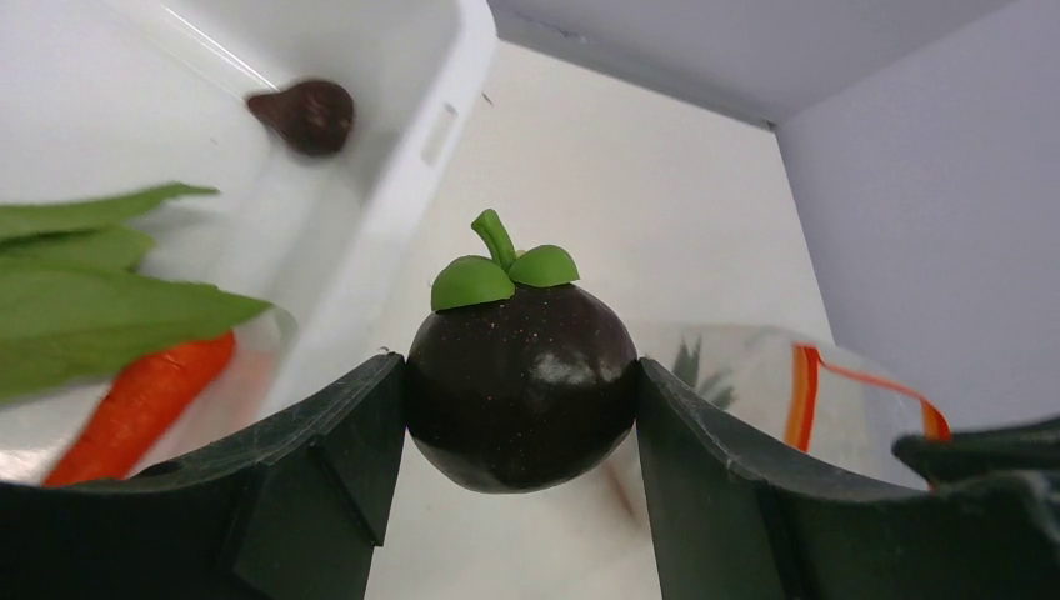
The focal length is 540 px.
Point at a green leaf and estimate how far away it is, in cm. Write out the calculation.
Pixel: (473, 281)
Edge pixels: (433, 286), (505, 274)
Size in pixels = √((505 − 433)² + (286 − 274)²) = 73 px
Real size ≈ 1.9 cm
Distance from the camera = focal length × real size / size in pixels = 540 × 1.9 / 73 = 14.1 cm
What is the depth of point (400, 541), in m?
0.34
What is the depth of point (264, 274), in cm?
32.7
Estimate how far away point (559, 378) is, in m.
0.12
